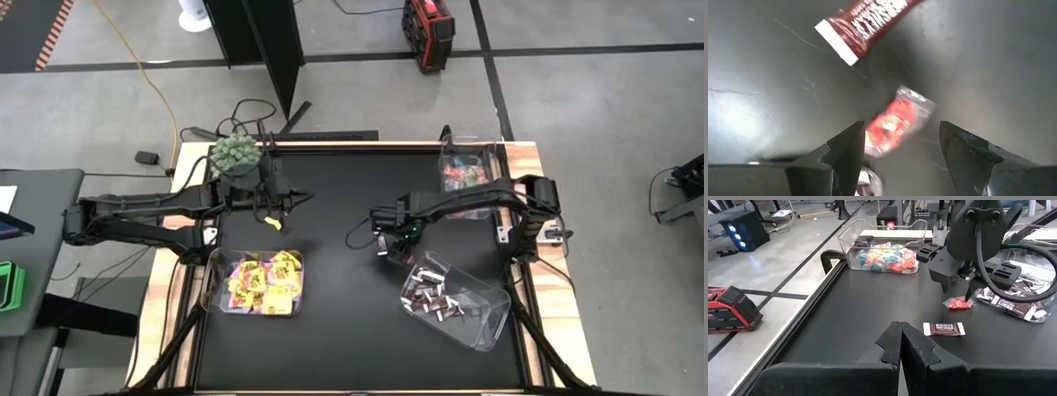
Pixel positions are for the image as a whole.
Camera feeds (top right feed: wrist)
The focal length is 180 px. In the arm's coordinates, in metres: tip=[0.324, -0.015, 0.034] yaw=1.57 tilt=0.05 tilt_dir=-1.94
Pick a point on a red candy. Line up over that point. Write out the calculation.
Red candy: at (893, 126)
Going straight down, the gripper lands at: (900, 113)
Gap right in the image ~ -0.006 m
Gap up in the image ~ -0.010 m
Image right, in the arm's axes = (cos(yaw), sin(yaw)) = (cos(1.57), sin(1.57)) = (0.001, 1.000)
Image up, in the arm's axes = (-sin(yaw), cos(yaw)) = (-1.000, 0.001)
Move = gap right * image right + gap up * image up = -0.006 * (0.001, 1.000) + (-0.010) * (-1.000, 0.001) = (0.010, -0.006) m
Target = tip + move = (0.324, -0.015) + (0.010, -0.006) = (0.334, -0.021) m
Distance to move = sqrt(0.010**2 + (-0.006)**2) = 0.012 m
Lined up before the move (within 0.02 m)? 0.012 < 0.02, so yes
